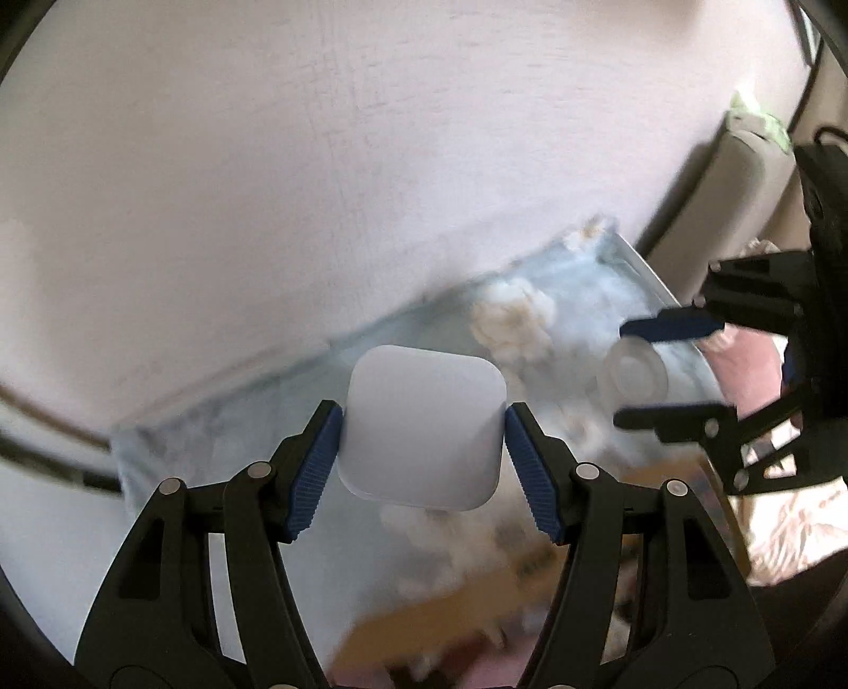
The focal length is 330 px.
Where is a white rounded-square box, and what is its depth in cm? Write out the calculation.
Location: (421, 424)
Edges: (344, 418), (502, 440)
Apparent size = √((502 - 344)² + (440 - 418)²) = 160 px
True size ≈ 5.9 cm
Distance = focal length · true size / apparent size = 330 · 5.9 / 160 = 12.2 cm
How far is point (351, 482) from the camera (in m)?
0.115
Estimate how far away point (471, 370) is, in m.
0.122
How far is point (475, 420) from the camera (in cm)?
11.5
